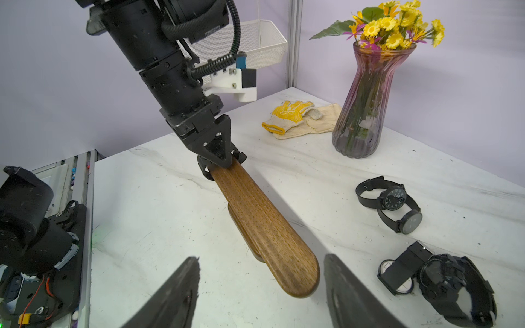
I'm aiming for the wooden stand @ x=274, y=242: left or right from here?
right

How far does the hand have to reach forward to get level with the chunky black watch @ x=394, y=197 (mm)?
185

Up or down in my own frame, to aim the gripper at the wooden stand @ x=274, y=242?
down

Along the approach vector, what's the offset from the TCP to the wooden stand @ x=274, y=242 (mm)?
88

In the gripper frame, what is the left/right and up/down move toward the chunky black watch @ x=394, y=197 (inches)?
8.7 right / 3.9 down

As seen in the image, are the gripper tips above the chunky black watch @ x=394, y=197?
no

